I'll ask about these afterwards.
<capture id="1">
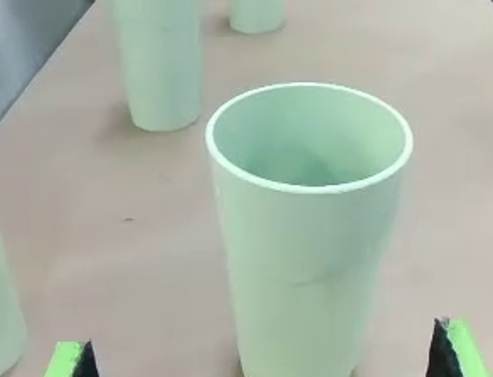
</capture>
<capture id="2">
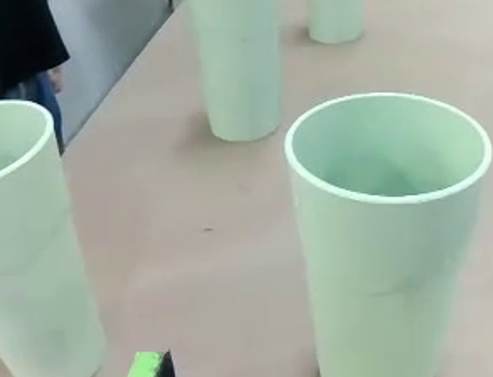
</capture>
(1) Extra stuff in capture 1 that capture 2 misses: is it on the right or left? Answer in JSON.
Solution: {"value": "right"}
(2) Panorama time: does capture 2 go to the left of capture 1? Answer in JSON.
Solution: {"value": "yes"}
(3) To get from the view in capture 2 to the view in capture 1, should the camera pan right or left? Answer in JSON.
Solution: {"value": "right"}
